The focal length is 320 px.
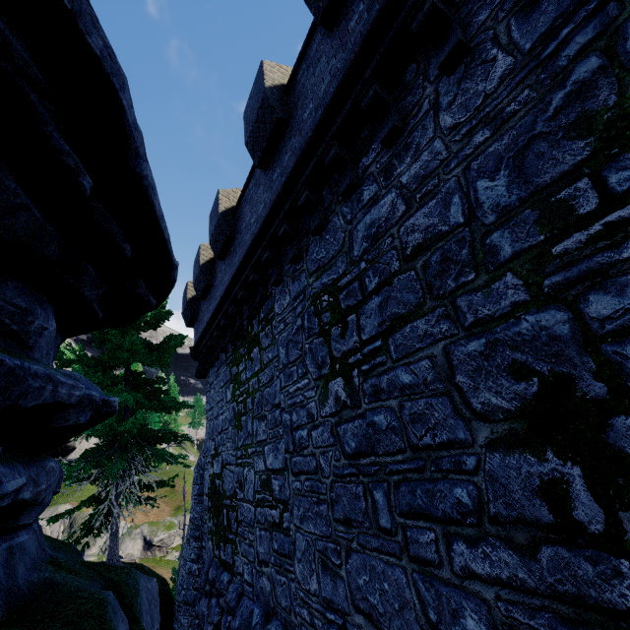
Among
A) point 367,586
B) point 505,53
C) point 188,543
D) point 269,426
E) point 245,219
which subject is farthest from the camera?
point 188,543

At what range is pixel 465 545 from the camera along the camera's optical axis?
2883mm

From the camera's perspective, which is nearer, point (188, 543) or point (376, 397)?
point (376, 397)

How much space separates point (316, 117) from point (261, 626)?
9.39 metres

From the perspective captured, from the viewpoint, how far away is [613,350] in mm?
2119

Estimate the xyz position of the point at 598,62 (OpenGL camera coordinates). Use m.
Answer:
(2.12, 1.89, -2.36)

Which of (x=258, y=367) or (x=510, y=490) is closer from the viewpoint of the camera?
(x=510, y=490)

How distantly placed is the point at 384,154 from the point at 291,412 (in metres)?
4.78

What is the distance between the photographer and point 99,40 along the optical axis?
9.32ft

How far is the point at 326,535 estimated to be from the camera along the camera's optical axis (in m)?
4.79

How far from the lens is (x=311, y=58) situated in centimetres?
582

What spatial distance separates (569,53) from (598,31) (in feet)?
0.62

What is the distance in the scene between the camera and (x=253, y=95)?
7.22m

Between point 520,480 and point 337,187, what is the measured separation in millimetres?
4835

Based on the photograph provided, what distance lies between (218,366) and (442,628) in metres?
10.3

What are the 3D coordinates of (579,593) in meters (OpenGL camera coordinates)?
(1.80, -1.90, -2.15)

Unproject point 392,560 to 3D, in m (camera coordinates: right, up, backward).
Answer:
(0.89, -2.82, -3.61)

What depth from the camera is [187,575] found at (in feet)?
37.7

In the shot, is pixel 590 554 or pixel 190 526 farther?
pixel 190 526

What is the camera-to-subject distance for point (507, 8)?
3045 mm

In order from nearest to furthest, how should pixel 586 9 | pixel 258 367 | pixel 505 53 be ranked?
pixel 586 9 → pixel 505 53 → pixel 258 367

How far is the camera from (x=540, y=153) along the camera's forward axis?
8.69ft

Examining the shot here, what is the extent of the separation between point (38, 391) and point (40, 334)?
118 cm
